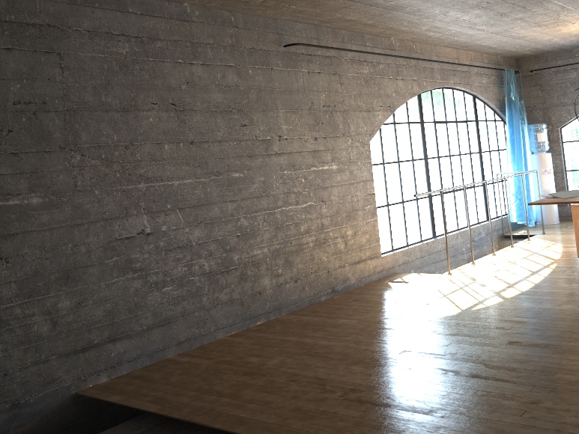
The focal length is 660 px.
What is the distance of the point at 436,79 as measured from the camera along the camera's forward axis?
787 centimetres

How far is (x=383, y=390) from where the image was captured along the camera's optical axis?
361cm

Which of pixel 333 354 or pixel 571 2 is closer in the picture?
pixel 333 354

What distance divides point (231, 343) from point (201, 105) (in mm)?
1749

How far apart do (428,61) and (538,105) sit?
9.68 ft

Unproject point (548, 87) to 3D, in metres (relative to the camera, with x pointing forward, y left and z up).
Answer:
(9.65, -3.88, 1.92)

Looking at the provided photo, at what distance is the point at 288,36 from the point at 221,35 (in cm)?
84

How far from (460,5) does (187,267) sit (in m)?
3.34

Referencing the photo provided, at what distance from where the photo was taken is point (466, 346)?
423 cm

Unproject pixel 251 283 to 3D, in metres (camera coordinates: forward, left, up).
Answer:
(5.33, 0.30, -0.52)

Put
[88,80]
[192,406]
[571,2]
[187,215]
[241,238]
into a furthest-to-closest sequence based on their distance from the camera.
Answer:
[571,2] → [241,238] → [187,215] → [88,80] → [192,406]

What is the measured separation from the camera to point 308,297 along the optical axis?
5.88 meters

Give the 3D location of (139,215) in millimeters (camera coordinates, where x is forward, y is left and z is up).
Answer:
(4518, 1010, 12)

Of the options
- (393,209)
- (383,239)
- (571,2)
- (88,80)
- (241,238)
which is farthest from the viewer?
(393,209)

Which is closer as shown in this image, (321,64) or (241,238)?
(241,238)

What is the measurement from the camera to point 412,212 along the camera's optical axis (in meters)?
32.1

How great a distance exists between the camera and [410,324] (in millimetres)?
4887

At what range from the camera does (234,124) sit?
5.22 m

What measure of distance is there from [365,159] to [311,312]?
5.92 ft

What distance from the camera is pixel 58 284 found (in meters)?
4.07

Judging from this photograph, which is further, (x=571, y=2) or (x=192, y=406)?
(x=571, y=2)

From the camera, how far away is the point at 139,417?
3857mm

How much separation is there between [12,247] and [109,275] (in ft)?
2.24
